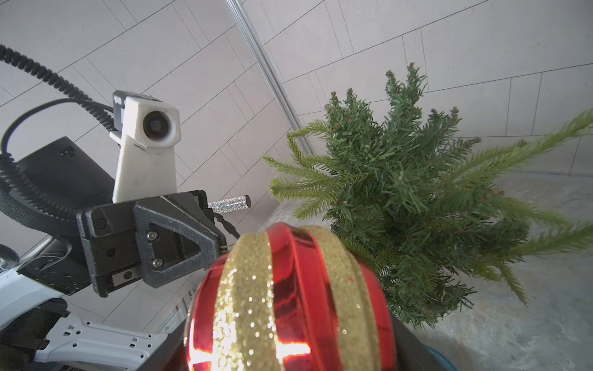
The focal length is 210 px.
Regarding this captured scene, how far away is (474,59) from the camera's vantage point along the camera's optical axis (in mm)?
399

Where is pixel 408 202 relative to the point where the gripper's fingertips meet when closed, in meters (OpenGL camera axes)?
(0.104, 0.046, -0.084)

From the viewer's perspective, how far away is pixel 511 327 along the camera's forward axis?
317 mm

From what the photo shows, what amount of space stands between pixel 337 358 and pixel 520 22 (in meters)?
0.545

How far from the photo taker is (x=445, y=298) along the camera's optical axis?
224 mm

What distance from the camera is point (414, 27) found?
0.423 metres

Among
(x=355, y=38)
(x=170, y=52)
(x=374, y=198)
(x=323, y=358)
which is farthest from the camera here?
(x=170, y=52)

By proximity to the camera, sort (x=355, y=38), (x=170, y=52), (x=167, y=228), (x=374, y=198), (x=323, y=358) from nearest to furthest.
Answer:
(x=323, y=358) → (x=167, y=228) → (x=374, y=198) → (x=355, y=38) → (x=170, y=52)

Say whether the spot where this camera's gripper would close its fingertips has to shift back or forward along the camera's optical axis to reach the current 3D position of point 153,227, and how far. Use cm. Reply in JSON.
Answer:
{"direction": "forward", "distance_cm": 7.9}

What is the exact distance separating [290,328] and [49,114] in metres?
0.788

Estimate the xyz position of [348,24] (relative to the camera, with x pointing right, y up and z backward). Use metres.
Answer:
(0.147, 0.387, -0.501)

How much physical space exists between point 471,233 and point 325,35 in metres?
0.563

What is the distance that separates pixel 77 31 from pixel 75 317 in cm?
63.4

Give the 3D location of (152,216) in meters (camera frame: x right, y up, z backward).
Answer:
(-0.108, -0.015, -0.167)

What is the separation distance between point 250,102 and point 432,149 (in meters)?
0.697

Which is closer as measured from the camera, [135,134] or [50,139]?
[135,134]

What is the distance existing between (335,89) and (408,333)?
688 millimetres

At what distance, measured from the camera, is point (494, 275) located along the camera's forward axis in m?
0.173

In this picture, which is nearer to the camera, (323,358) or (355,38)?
(323,358)

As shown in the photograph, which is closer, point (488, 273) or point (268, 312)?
point (268, 312)

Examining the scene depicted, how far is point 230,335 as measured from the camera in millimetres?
69

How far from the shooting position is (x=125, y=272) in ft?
0.598

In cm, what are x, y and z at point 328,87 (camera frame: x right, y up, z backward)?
(13.3, 32.6, -66.6)

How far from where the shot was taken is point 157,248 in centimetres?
17.7

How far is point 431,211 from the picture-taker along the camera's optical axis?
215 millimetres

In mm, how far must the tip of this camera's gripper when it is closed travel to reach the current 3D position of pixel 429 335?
403

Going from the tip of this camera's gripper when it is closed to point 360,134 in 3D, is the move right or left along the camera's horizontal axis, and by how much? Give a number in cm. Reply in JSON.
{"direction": "right", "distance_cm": 6.4}
